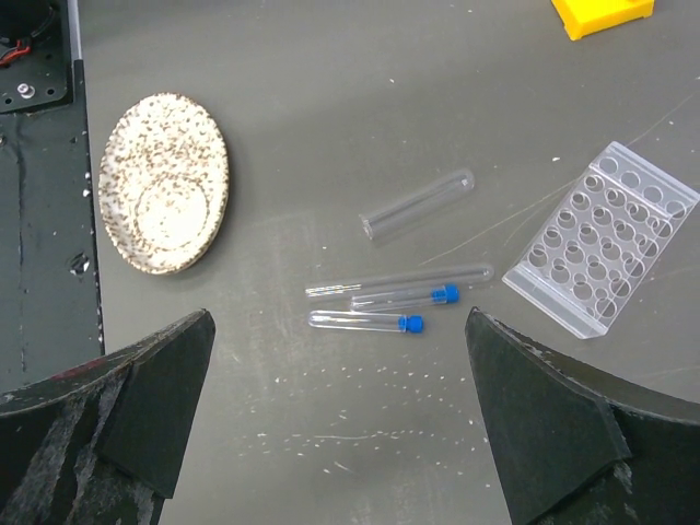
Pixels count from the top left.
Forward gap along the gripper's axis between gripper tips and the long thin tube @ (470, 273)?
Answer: 13.5 cm
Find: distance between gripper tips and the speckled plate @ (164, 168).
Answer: 29.5 cm
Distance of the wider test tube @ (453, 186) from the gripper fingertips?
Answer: 24.8 cm
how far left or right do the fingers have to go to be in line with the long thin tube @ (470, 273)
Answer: right: 10.1 cm
